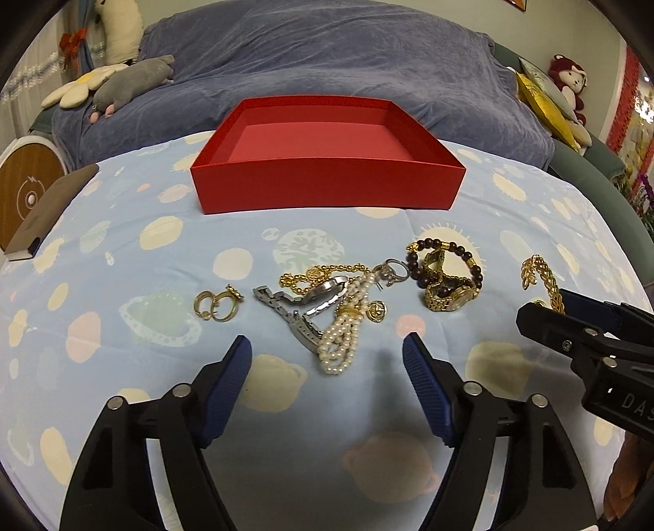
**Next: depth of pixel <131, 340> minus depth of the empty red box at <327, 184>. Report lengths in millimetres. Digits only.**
-72

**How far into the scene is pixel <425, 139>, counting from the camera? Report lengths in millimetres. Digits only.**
255

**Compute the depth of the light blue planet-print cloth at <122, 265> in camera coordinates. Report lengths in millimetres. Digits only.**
164

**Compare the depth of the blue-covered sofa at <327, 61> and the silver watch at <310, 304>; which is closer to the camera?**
silver watch

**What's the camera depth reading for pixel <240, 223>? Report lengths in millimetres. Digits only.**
200

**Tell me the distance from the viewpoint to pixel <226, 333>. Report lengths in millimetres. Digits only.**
140

